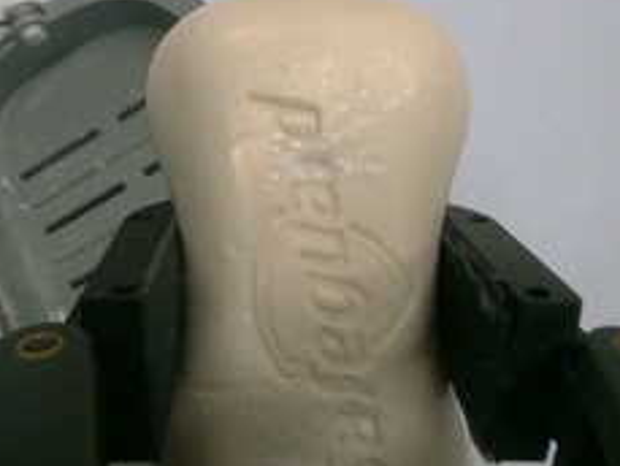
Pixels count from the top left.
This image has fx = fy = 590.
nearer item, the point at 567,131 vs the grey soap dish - the grey soap dish
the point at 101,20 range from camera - 5.8 inches
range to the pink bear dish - not visible
